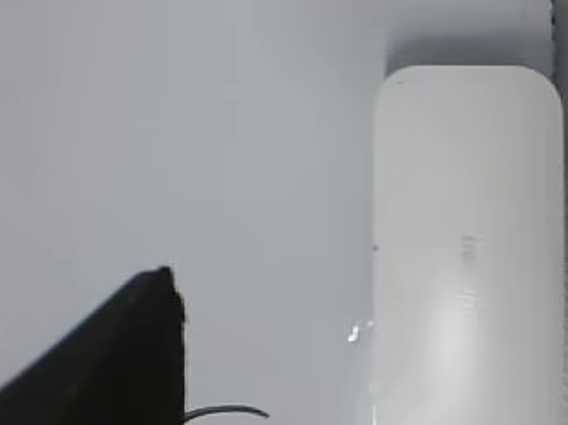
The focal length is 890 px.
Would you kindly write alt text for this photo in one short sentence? A white object with rounded corners lies on a shiny pale surface, with a dark pointed shape at the lower left.
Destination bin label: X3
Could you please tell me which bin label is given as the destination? Bin X3
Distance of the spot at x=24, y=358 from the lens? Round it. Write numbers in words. fourteen inches
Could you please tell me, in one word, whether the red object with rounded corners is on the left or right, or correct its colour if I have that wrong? White
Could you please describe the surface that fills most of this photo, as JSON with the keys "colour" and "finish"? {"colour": "pale grey", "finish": "smooth and shiny"}
